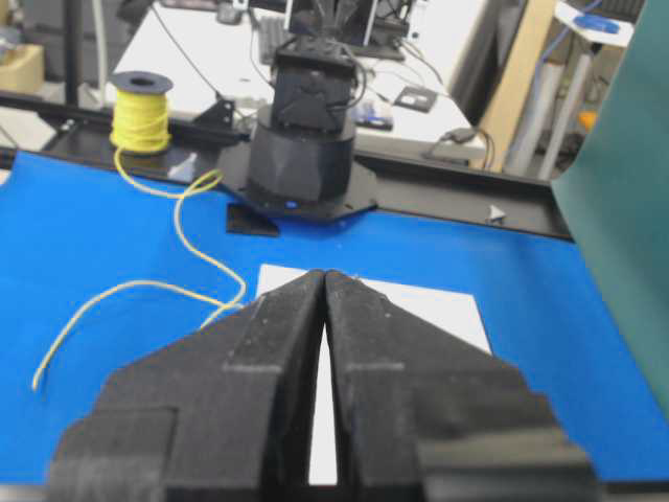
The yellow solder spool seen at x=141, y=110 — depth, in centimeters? 81.6 cm
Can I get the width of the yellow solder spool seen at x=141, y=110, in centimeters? 6.5 cm
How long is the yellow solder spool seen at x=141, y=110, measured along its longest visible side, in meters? 0.104 m
